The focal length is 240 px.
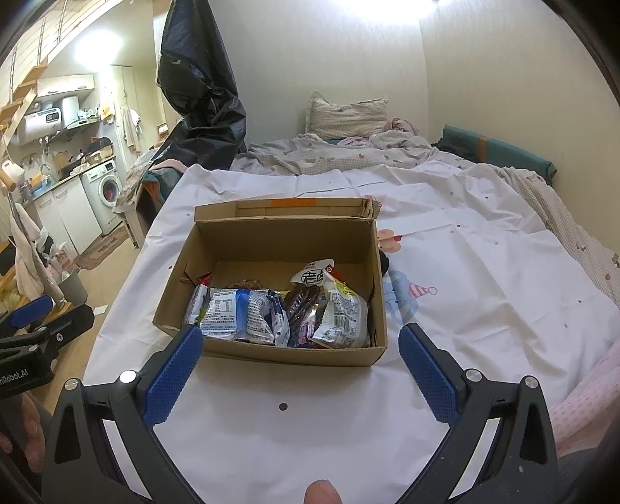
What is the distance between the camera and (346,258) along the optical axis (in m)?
0.39

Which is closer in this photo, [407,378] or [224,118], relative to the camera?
[407,378]

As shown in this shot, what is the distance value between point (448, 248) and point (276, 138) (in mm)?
1508

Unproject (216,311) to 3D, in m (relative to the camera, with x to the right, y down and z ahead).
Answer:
(-0.099, 0.062, 0.266)

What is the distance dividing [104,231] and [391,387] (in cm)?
308.2

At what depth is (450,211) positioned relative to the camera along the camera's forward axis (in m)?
0.59

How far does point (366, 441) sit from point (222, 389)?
7.54 inches

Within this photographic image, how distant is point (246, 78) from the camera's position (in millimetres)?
1320

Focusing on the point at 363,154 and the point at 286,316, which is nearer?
the point at 286,316

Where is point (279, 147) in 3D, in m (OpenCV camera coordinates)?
(-0.130, -0.679, 1.358)

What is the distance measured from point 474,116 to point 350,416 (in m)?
1.66

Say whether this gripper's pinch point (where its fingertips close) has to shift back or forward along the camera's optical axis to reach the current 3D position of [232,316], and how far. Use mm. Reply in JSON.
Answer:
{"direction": "forward", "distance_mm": 141}

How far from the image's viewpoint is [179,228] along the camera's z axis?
56.0 centimetres

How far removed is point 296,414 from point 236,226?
10.97 inches

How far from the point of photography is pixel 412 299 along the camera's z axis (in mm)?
355

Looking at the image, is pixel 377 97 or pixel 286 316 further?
pixel 377 97

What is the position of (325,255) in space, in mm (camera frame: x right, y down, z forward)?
(41, -4, 393)

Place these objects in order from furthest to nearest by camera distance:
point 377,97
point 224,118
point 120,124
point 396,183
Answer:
1. point 120,124
2. point 377,97
3. point 224,118
4. point 396,183

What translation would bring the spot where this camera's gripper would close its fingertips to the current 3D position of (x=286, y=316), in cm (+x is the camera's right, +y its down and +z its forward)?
(-1.9, 3.6, 16.2)

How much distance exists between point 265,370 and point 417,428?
207 mm

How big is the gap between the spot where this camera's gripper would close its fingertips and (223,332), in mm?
168

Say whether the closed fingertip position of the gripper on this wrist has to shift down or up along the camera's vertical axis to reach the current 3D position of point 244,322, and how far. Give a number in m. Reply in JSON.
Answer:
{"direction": "down", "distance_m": 0.041}

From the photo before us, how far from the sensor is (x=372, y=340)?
0.28 metres

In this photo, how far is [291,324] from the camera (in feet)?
0.98

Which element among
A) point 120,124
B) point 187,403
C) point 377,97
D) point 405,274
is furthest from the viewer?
point 120,124

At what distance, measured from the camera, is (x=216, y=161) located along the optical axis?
0.79m

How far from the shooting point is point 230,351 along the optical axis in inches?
11.00
